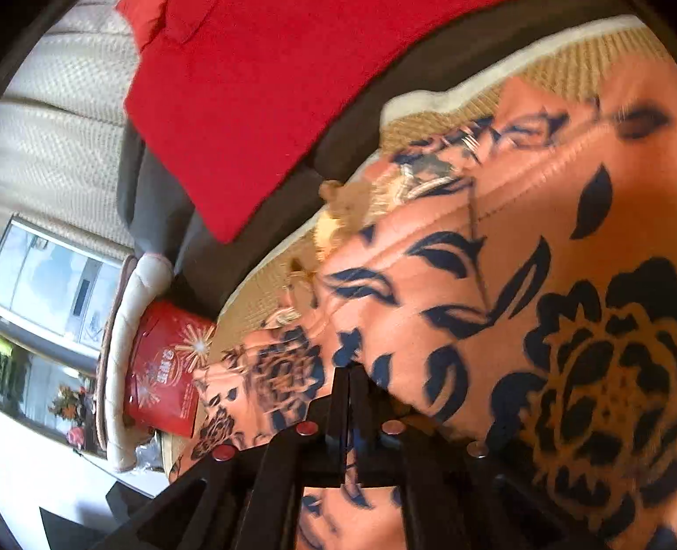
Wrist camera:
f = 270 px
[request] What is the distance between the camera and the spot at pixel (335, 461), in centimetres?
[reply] ~6.6 cm.
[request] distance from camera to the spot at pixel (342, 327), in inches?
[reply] ~5.0 in.
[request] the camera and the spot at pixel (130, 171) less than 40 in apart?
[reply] Yes.
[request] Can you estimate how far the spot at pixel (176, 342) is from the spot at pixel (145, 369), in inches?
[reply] ~3.8 in.
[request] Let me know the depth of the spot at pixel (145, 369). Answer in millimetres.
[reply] ~446 mm.
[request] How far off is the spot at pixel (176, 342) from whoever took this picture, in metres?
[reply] ~0.499 m.
